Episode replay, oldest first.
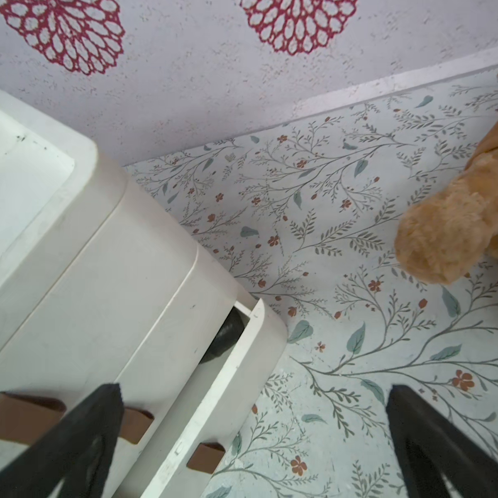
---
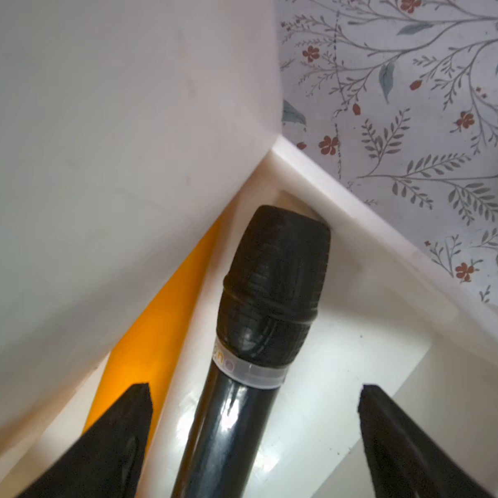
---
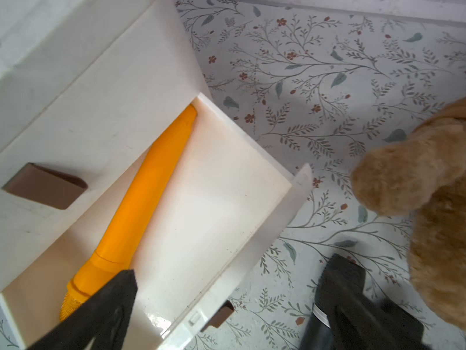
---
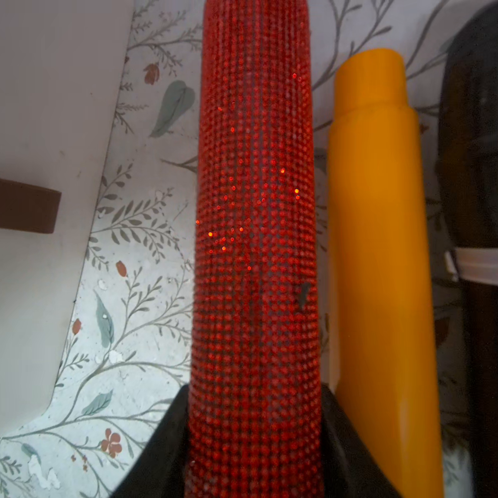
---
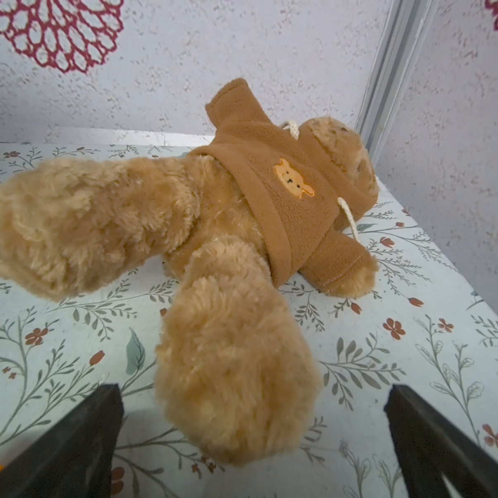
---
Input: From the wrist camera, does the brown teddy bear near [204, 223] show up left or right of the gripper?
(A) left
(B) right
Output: (A)
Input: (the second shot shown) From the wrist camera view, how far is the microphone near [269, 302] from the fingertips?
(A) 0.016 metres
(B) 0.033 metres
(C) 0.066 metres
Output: (B)
